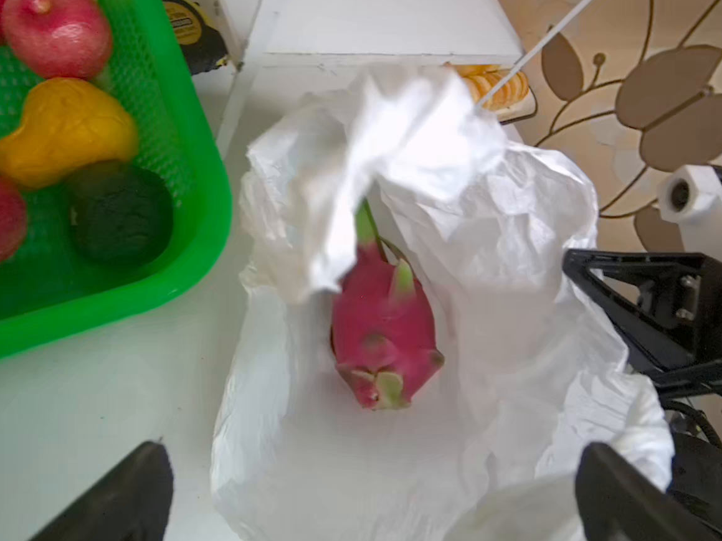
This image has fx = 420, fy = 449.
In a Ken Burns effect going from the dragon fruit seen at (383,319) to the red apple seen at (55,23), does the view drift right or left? left
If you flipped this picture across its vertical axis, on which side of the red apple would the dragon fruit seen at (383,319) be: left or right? left
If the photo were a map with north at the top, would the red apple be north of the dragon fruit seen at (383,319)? yes
